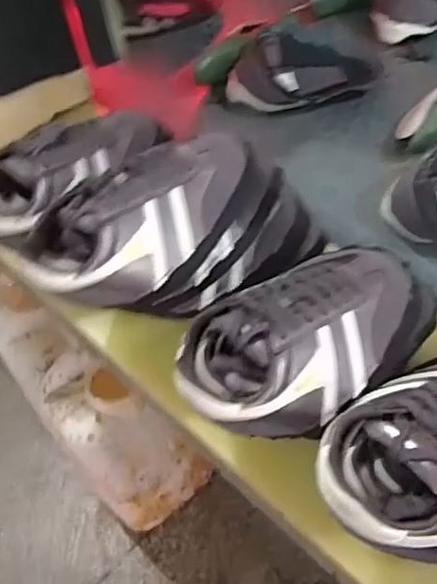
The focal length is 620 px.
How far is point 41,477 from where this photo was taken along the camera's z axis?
1376 millimetres

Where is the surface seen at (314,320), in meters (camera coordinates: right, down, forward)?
(0.077, 0.023, 0.492)

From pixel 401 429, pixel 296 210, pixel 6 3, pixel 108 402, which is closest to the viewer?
pixel 401 429

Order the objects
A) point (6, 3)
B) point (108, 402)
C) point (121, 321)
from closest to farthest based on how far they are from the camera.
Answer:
point (121, 321)
point (6, 3)
point (108, 402)

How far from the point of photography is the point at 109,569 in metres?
1.232

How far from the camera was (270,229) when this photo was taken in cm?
66.8

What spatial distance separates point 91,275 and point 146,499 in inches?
28.29

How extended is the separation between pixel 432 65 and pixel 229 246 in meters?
0.617

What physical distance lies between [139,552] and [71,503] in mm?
194

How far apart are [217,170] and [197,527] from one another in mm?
877

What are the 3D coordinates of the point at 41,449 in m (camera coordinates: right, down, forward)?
(-0.388, 0.348, 1.399)

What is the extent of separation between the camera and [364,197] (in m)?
0.812

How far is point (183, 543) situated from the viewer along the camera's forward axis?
1235mm

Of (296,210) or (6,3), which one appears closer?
(296,210)

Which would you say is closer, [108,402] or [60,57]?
[60,57]

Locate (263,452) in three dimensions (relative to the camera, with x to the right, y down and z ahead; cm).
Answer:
(3.9, 13.9, 53.5)

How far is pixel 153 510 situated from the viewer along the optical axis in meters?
1.179

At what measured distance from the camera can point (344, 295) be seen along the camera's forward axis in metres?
0.522

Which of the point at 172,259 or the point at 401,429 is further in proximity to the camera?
the point at 172,259

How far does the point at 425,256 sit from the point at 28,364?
2.183 ft

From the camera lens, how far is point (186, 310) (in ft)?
2.028

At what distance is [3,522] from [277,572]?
58.2cm

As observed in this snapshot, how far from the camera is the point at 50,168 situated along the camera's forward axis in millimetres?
624
